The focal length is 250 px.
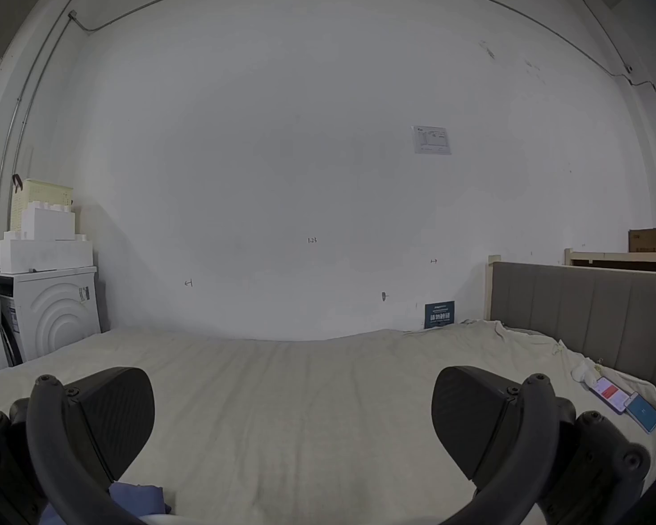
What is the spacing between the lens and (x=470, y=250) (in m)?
1.233

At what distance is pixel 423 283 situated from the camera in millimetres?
1225

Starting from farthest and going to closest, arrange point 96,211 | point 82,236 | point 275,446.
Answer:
point 96,211
point 82,236
point 275,446

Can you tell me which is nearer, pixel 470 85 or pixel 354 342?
pixel 354 342

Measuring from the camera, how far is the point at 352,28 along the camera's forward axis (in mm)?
1119

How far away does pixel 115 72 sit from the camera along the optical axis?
1.017 meters

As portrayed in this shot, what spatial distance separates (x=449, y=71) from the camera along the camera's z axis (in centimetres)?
116.9

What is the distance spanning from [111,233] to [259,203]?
3.106ft

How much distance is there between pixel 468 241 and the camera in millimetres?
1230

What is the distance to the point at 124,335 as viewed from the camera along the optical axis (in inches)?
36.75

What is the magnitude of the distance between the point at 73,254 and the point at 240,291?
97.2cm

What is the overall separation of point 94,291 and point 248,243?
3.151ft

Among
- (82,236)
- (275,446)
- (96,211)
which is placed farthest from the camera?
(96,211)

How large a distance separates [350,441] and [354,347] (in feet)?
1.845

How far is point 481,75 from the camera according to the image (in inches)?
46.38

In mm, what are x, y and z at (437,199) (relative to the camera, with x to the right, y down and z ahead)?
(569, -314, 1208)

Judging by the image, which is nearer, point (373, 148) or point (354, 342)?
point (354, 342)

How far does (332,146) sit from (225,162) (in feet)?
1.784

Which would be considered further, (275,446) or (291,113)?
(291,113)

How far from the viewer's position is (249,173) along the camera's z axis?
114.2 centimetres

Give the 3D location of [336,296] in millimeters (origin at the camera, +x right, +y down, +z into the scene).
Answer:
(44, 159, 1199)

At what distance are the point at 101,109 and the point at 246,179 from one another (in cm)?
132.9

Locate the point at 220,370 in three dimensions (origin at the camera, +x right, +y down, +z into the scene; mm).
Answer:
(-358, 379, 771)
